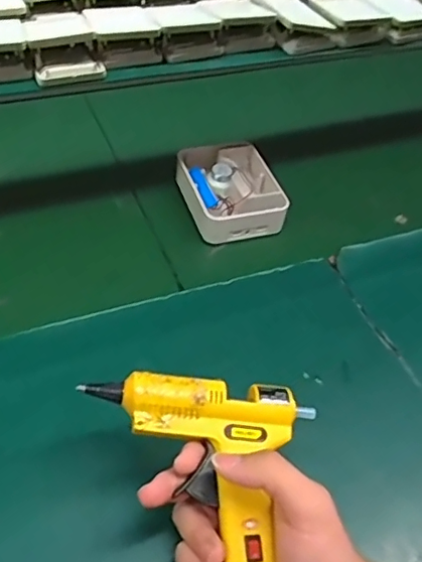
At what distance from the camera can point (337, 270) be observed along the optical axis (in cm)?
60.7

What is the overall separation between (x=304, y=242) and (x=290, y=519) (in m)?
0.470

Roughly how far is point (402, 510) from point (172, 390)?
207 millimetres

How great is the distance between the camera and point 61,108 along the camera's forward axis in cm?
76.2

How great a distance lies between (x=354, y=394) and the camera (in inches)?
20.19

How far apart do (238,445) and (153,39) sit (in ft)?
2.204

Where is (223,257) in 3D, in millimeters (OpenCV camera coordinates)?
(13, -27, 621)

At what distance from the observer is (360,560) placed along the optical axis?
0.353m

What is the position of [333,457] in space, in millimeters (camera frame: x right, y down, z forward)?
(98, 140, 476)

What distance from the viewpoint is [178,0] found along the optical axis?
3.271ft

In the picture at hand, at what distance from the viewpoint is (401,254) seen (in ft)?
2.002

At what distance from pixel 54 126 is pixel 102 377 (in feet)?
1.337

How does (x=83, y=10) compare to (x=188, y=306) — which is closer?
(x=188, y=306)

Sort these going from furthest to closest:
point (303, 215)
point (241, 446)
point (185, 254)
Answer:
point (303, 215) → point (185, 254) → point (241, 446)

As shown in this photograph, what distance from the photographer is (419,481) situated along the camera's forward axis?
0.471 metres

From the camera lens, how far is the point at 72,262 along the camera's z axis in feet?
1.960

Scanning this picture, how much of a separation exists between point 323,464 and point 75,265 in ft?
1.014

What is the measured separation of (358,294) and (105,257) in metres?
0.263

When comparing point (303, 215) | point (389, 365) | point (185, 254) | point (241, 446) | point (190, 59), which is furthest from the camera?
point (190, 59)

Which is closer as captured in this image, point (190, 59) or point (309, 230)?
point (309, 230)

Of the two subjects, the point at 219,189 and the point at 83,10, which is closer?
the point at 219,189

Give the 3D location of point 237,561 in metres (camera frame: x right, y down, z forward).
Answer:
(0.015, 0.169, 0.364)

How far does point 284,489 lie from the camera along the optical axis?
346mm
